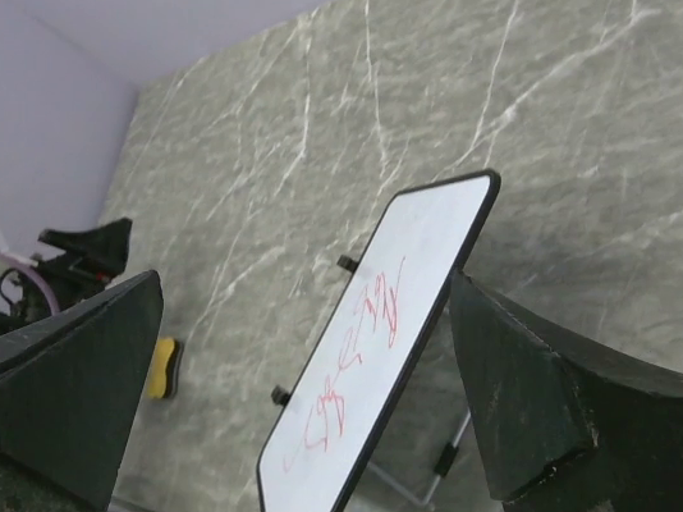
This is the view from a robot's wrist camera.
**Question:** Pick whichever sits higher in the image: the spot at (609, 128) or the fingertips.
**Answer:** the spot at (609, 128)

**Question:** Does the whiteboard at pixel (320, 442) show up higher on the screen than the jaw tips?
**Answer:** no

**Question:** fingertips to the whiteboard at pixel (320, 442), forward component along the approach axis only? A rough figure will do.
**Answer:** 3 cm

